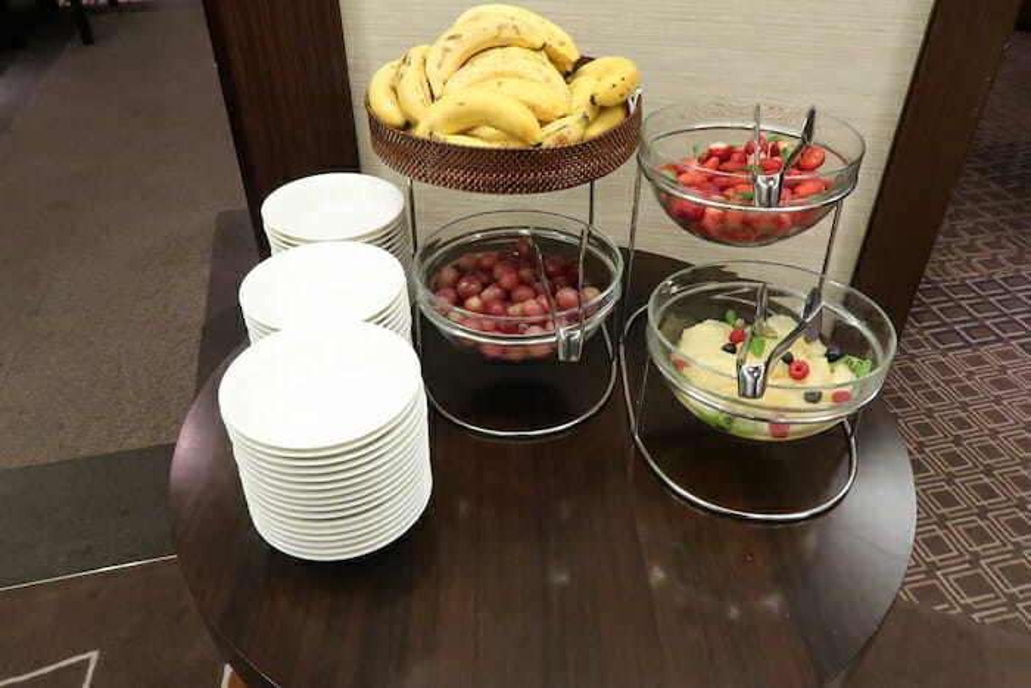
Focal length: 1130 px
[request] Depth to the woven wicker basket, please. Answer in a sentence.
[reply] From the viewpoint of this photo, the woven wicker basket is 106.6 cm away.
[request] What's the distance between the woven wicker basket at <504, 161> and the fruit salad bowl at <797, 376>? Answer in a sentence.
[reply] The distance from the woven wicker basket at <504, 161> to the fruit salad bowl at <797, 376> is 33.8 cm.
[request] In this image, which is closer: the fruit salad bowl at <797, 376> or the spot at pixel <538, 382>? Answer in a sentence.
[reply] In the comparison between the fruit salad bowl at <797, 376> and the spot at pixel <538, 382>, the closer to the camera is the fruit salad bowl at <797, 376>.
[request] Tell me the distance from the viewpoint to the tiered serving stand at <829, 314>. Answer in a sentence.
[reply] Measured from the camera, the tiered serving stand at <829, 314> is 116.5 cm away.
[request] What distance separates the white plate at <320, 385> from the camera? Answer in a sentence.
[reply] Seen from the camera, the white plate at <320, 385> lies at a depth of 102.6 cm.
[request] In this picture, how far from the camera is the spot at pixel <248, 559>? Answer in a sentence.
[reply] The camera's distance to the spot at pixel <248, 559> comes out to 102.5 cm.
[request] Estimate how far from the lens the spot at pixel <535, 485> is. Answer in a sentence.
[reply] The estimated depth of the spot at pixel <535, 485> from the camera is 110.1 cm.
